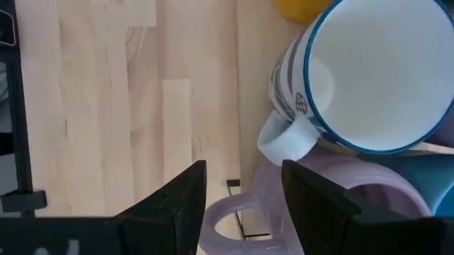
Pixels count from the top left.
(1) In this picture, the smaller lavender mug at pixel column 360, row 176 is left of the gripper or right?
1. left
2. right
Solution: 2
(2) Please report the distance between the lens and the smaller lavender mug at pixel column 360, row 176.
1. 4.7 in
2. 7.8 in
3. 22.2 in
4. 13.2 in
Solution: 1
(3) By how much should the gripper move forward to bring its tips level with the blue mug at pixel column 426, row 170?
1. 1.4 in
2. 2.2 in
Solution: 1
